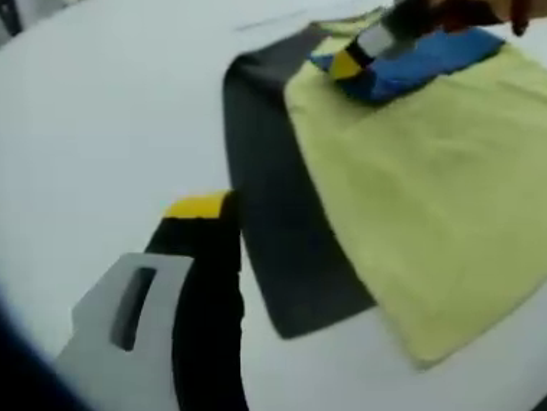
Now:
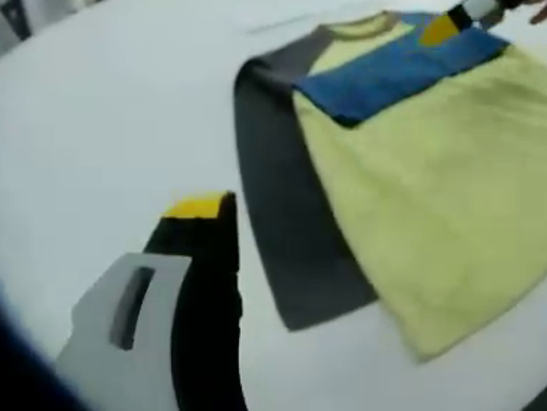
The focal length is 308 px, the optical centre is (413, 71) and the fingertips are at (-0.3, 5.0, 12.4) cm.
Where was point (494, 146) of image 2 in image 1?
[490, 146]
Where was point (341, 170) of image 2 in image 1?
[335, 170]
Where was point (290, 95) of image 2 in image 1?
[281, 93]
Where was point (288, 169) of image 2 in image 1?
[279, 169]
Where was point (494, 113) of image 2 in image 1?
[489, 112]
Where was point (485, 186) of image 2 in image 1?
[482, 187]
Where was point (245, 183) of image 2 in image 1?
[234, 184]
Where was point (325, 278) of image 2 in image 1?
[320, 283]
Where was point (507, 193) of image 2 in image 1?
[504, 195]
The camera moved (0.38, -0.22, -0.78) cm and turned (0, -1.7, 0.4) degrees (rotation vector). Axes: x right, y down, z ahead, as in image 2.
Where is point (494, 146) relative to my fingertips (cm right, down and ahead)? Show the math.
In image 1: (490, 146)
Lens distortion: small
Corrected for the turn = (490, 146) rotated by (0, 1.7, -0.4) degrees = (500, 146)
Shift in x = 500 - 494 = 6 px, too small to triangulate
Depth ≈ 29.7 cm
Right of the camera ≈ 8.2 cm
Down from the camera ≈ 7.6 cm
Offset = (right, down, depth) - fingertips = (8.2, 7.6, 29.7) - (-0.3, 5.0, 12.4) = (8.5, 2.6, 17.3) cm
Would closing now pinch that exact spot? no
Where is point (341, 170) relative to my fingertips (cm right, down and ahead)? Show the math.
In image 1: (335, 170)
Lens distortion: small
Corrected for the turn = (335, 170) rotated by (0, 1.7, -0.4) degrees = (345, 170)
Shift in x = 345 - 341 = 4 px, too small to triangulate
Depth ≈ 25.4 cm
Right of the camera ≈ -6.2 cm
Down from the camera ≈ 8.7 cm
Offset = (right, down, depth) - fingertips = (-6.2, 8.7, 25.4) - (-0.3, 5.0, 12.4) = (-5.9, 3.7, 13.0) cm
Would closing now pinch that exact spot? no
